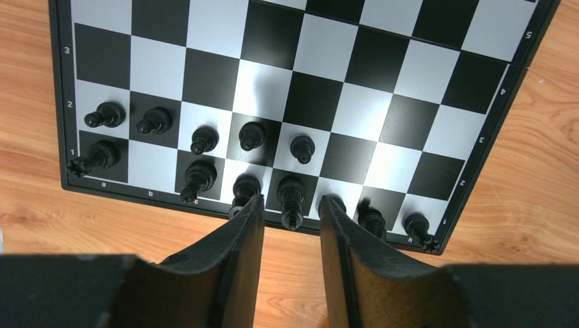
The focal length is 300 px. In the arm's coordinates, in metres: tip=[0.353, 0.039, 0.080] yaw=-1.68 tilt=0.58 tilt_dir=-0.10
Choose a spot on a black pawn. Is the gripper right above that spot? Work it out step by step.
Black pawn: at (109, 115)
Going straight down, the gripper lands at: (292, 169)
Error right in the image ≈ -0.110 m
Error up in the image ≈ 0.035 m
Image right, in the arm's axes = (cos(yaw), sin(yaw)) = (cos(-1.68), sin(-1.68)) = (-0.109, -0.994)
Image up, in the arm's axes = (-sin(yaw), cos(yaw)) = (0.994, -0.109)
Move = error right × image right + error up × image up = -0.110 × (-0.109, -0.994) + 0.035 × (0.994, -0.109) = (0.047, 0.106) m
Target = tip + move = (0.353, 0.039) + (0.047, 0.106) = (0.400, 0.145) m
Distance to move = √(0.047² + 0.106²) = 0.116 m
Lined up (within 0.02 m)? 0.116 ≥ 0.02, so no
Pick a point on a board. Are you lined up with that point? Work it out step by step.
Board: at (386, 78)
Going straight down, the gripper lands at: (292, 169)
Error right in the image ≈ 0.056 m
Error up in the image ≈ 0.059 m
Image right, in the arm's axes = (cos(yaw), sin(yaw)) = (cos(-1.68), sin(-1.68)) = (-0.109, -0.994)
Image up, in the arm's axes = (-sin(yaw), cos(yaw)) = (0.994, -0.109)
Move = error right × image right + error up × image up = 0.056 × (-0.109, -0.994) + 0.059 × (0.994, -0.109) = (0.053, -0.062) m
Target = tip + move = (0.353, 0.039) + (0.053, -0.062) = (0.406, -0.023) m
Distance to move = √(0.053² + (-0.062)²) = 0.082 m
Lined up (within 0.02 m)? 0.082 ≥ 0.02, so no
